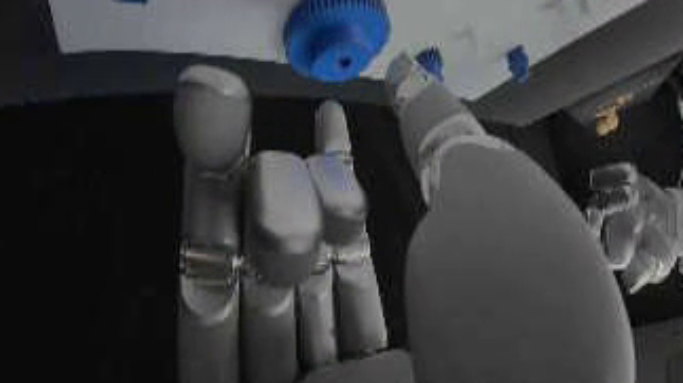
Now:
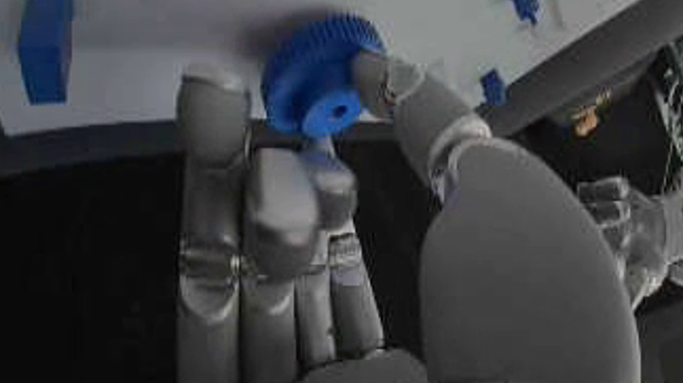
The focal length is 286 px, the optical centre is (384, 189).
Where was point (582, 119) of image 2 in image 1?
[603, 118]
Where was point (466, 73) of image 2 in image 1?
[494, 43]
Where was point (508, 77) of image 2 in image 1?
[533, 55]
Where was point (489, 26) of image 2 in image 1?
out of view
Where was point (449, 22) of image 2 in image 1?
out of view
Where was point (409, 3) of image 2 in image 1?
out of view
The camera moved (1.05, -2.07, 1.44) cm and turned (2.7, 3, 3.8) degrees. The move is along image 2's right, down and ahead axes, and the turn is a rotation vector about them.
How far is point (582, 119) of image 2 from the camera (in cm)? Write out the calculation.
Match in image 1: (603, 118)
Lens distortion: too large to triangulate
Depth by eye ≈ 183.5 cm
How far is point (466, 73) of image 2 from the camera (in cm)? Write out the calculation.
Match in image 1: (494, 43)
Lens distortion: too large to triangulate
Depth by eye ≈ 22.7 cm
